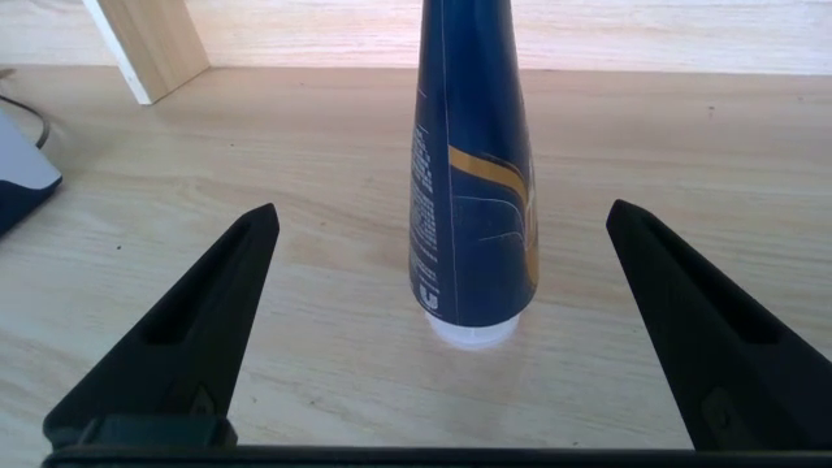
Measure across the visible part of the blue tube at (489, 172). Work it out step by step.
True size ~ 3.8 cm
Endpoints: (412, 172), (532, 172)
Size in pixels = 532 - 412 = 120 px
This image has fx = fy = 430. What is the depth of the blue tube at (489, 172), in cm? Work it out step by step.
Depth = focal length * true size / size in pixels = 430 * 3.8 / 120 = 13.6 cm
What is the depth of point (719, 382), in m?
0.08
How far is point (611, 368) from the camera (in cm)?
18.7
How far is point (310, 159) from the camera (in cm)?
34.0
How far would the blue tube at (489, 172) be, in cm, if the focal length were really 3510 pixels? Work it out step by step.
Depth = focal length * true size / size in pixels = 3510 * 3.8 / 120 = 111.2 cm
